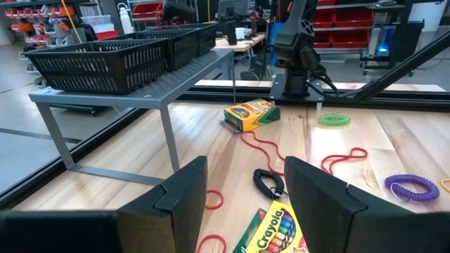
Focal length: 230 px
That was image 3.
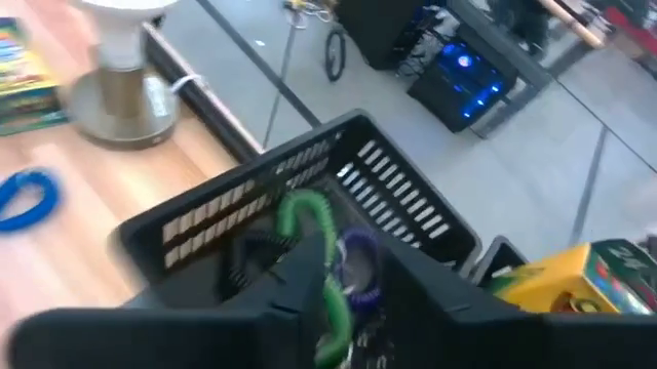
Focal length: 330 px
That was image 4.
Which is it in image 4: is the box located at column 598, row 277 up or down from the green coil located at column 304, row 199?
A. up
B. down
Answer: B. down
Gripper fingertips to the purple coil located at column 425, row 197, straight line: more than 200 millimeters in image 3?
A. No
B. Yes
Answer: B. Yes
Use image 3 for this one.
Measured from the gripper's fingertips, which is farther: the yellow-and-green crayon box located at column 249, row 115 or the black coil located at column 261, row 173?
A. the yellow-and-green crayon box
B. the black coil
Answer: A. the yellow-and-green crayon box
